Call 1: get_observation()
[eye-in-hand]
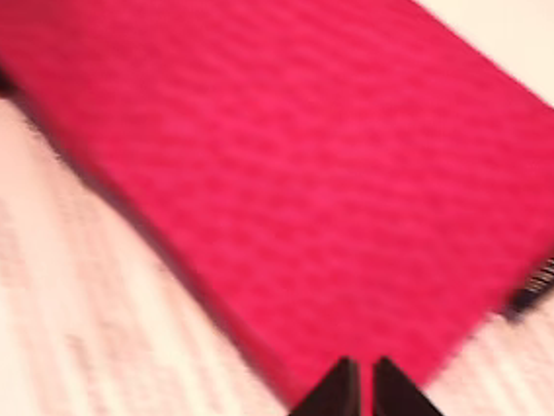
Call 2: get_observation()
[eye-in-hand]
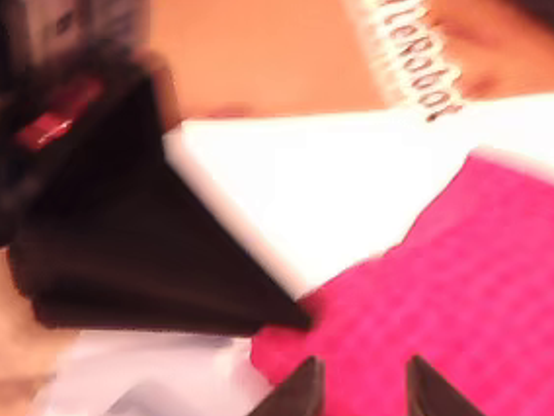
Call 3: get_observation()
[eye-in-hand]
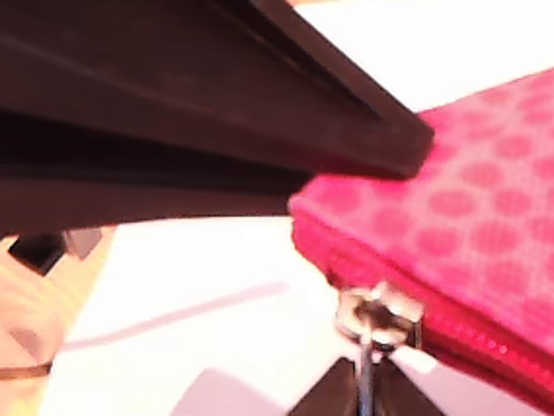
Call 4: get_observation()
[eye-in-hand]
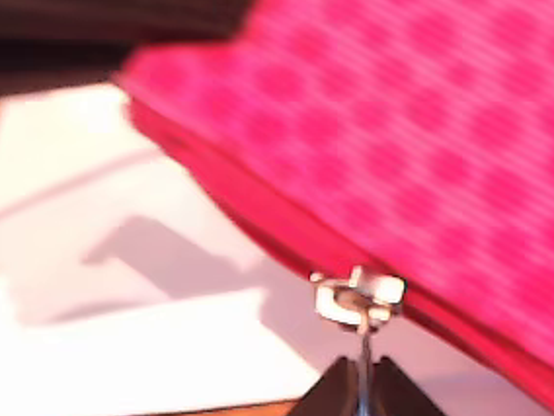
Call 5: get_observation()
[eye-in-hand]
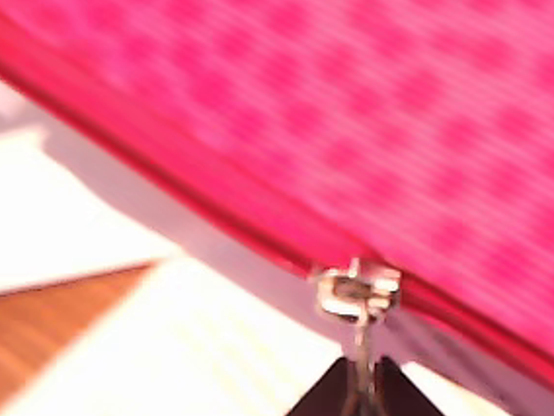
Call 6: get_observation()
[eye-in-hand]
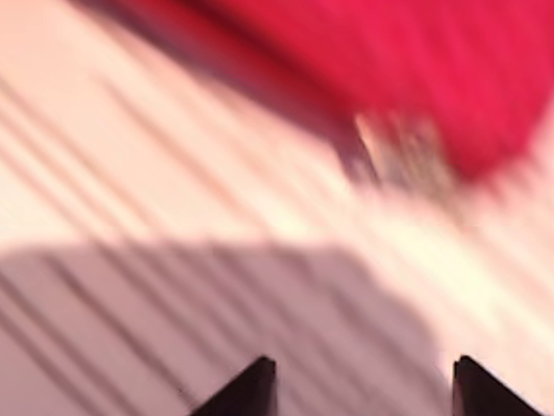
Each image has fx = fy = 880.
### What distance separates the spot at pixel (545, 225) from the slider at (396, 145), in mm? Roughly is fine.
Around 32 millimeters.

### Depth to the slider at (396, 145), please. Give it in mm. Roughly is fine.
Approximately 145 millimeters.

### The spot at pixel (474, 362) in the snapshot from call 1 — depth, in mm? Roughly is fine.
Roughly 269 millimeters from the viewpoint.

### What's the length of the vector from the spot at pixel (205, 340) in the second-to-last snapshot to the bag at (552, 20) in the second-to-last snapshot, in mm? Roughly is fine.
They're about 88 millimeters apart.

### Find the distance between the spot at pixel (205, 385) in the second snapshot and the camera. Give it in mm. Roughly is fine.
The camera is 334 millimeters from the spot at pixel (205, 385) in the second snapshot.

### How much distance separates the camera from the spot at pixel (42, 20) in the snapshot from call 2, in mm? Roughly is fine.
Roughly 209 millimeters.

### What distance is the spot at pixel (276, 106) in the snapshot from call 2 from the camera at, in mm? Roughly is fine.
Depth: 462 millimeters.

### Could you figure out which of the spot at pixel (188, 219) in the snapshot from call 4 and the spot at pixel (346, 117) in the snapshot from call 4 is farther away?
The more distant is the spot at pixel (188, 219) in the snapshot from call 4.

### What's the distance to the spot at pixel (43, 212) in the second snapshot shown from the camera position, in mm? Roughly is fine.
Looks like 224 millimeters.

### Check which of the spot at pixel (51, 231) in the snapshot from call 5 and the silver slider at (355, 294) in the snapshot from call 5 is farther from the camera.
The spot at pixel (51, 231) in the snapshot from call 5 is the farther one.

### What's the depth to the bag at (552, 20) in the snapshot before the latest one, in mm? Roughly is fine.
Around 137 millimeters.

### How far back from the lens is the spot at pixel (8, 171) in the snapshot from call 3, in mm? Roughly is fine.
The spot at pixel (8, 171) in the snapshot from call 3 sits about 144 millimeters away.

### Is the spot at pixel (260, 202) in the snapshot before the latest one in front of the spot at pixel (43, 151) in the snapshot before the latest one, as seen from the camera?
Yes

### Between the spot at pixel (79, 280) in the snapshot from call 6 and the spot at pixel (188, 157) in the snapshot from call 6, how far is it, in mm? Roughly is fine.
Around 29 millimeters.

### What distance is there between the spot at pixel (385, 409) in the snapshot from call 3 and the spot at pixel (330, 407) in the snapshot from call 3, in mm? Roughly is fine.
7 millimeters

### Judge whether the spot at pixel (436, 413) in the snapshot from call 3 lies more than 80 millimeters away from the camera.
Yes

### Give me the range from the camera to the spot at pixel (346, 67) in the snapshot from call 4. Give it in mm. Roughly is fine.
It's 108 millimeters away.

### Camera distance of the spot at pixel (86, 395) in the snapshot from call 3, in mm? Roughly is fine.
Around 244 millimeters.

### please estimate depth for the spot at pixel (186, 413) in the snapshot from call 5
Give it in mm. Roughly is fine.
The camera is 169 millimeters from the spot at pixel (186, 413) in the snapshot from call 5.

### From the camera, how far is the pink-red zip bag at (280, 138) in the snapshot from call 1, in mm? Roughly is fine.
The pink-red zip bag at (280, 138) in the snapshot from call 1 sits about 273 millimeters away.

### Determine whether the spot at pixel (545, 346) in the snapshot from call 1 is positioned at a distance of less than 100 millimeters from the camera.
No

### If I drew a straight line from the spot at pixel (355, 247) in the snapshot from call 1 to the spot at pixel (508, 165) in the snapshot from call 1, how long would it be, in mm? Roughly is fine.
approx 57 millimeters

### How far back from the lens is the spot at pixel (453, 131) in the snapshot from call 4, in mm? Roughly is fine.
Around 100 millimeters.

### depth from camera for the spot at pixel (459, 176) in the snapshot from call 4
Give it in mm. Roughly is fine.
Depth: 98 millimeters.

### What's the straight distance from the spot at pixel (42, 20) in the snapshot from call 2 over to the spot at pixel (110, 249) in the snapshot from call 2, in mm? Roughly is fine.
Best guess: 60 millimeters.

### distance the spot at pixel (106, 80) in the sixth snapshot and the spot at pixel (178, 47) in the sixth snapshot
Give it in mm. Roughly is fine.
~14 millimeters

